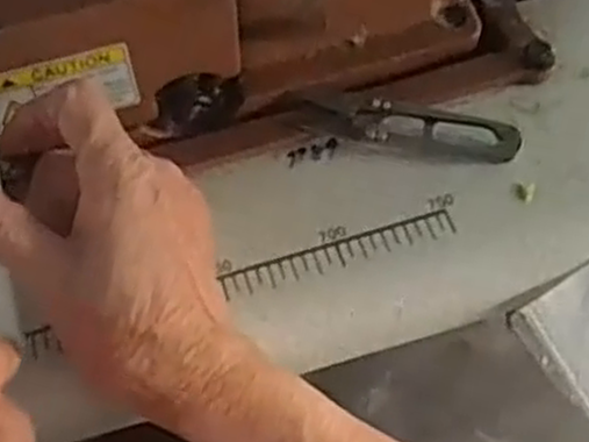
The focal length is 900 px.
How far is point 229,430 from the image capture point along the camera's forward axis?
31.7 cm

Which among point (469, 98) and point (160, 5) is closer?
point (160, 5)

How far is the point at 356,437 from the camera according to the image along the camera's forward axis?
0.32 meters

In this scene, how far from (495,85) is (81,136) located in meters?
0.20

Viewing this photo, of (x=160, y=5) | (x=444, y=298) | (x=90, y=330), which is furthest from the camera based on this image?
(x=444, y=298)

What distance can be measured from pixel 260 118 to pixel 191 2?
7.8cm

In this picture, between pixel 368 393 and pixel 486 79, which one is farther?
pixel 368 393

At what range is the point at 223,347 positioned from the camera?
327 millimetres

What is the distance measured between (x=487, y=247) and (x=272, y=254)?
0.09 metres

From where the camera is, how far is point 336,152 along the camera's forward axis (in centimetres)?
41.4

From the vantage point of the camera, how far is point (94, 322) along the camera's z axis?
0.31m

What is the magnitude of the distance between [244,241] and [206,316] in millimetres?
70

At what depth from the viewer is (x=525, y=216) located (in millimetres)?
397

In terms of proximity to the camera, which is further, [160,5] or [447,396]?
[447,396]

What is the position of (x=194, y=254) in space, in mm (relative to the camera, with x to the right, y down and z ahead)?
(-38, 13, 342)

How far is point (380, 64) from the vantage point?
42.4 centimetres

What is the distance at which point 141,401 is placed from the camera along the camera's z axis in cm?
31.7

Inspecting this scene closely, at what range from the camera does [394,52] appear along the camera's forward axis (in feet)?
1.40

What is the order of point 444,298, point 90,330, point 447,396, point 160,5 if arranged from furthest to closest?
1. point 447,396
2. point 444,298
3. point 160,5
4. point 90,330

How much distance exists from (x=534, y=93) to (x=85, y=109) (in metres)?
0.21

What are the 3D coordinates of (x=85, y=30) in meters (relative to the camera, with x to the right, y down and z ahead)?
(-0.081, -0.074, 0.344)

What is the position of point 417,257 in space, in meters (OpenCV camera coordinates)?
(0.052, 0.015, 0.389)

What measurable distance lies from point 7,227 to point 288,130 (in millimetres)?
147
